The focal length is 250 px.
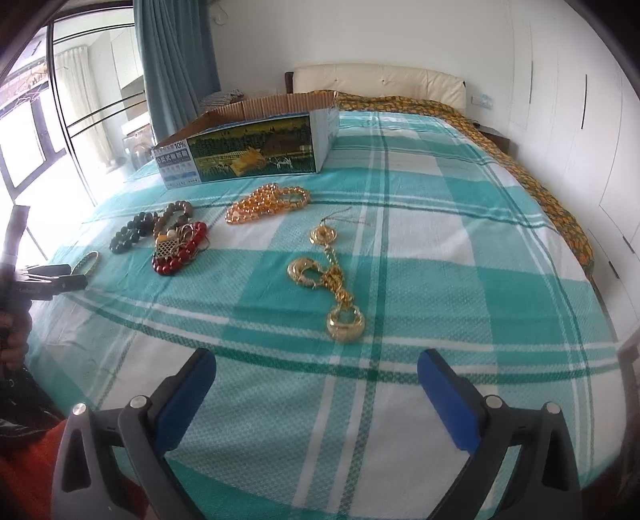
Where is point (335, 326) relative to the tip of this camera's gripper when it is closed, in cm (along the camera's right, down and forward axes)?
(1.1, -0.7, 1.5)

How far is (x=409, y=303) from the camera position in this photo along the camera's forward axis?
154mm

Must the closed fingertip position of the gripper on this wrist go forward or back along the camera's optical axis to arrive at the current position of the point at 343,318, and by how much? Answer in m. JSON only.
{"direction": "forward", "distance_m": 0.022}

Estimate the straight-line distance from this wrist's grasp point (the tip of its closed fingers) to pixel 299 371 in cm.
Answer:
2.0

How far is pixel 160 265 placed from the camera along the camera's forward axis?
0.198 m

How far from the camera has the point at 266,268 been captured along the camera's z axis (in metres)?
0.190

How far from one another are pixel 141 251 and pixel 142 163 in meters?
2.599

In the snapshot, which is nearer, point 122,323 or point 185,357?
point 185,357

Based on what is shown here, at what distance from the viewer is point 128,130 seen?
5.869ft

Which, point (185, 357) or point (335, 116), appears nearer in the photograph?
point (185, 357)

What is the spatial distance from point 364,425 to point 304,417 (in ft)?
0.102

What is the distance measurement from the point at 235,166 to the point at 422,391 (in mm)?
339

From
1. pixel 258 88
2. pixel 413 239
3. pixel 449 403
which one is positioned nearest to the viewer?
pixel 449 403

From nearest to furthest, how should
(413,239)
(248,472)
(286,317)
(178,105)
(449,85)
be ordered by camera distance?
(248,472), (286,317), (413,239), (178,105), (449,85)

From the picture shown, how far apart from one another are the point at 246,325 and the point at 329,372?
2.48 inches

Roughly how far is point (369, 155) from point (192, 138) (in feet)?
0.871

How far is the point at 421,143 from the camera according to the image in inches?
14.89

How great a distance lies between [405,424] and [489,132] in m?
2.705

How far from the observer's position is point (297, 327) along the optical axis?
0.151 metres

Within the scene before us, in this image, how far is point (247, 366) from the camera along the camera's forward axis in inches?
5.33

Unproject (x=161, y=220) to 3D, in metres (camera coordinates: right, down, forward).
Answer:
(-0.196, -0.071, 0.263)

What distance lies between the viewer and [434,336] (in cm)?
13.5

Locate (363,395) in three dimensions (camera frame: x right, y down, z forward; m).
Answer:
(0.025, 0.063, 0.117)

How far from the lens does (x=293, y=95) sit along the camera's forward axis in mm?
375

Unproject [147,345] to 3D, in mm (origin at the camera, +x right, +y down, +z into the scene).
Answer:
(-126, 52, 148)

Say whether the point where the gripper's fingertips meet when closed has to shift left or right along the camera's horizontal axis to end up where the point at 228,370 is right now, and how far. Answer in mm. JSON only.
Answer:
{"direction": "left", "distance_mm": 53}

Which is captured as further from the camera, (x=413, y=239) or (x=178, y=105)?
(x=178, y=105)
